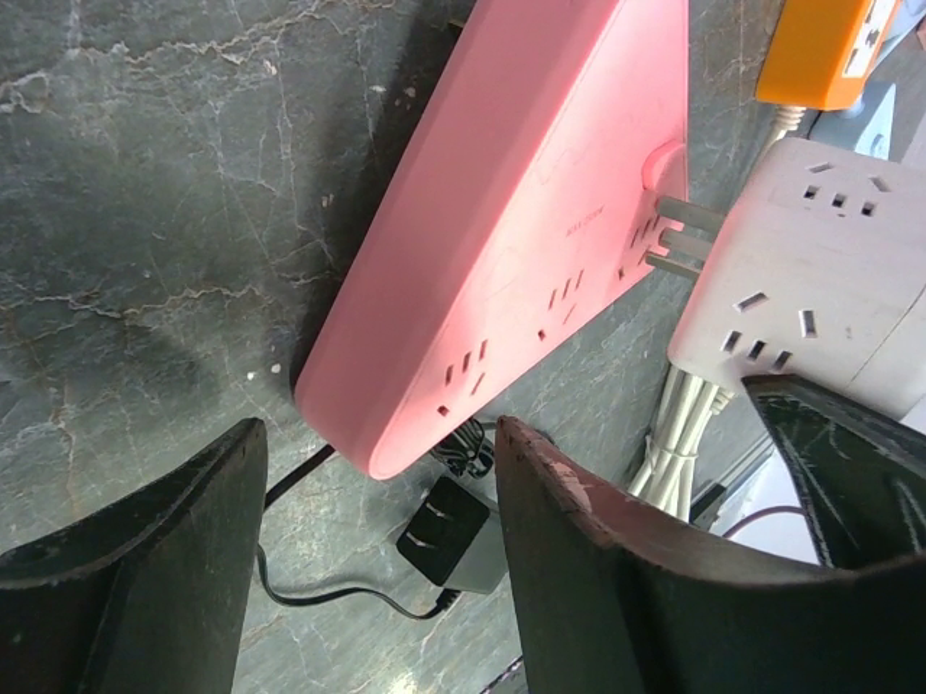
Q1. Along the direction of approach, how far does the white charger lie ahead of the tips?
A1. about 2.2 cm

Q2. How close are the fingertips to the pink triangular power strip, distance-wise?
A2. about 5.7 cm

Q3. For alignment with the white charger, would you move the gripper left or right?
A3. right

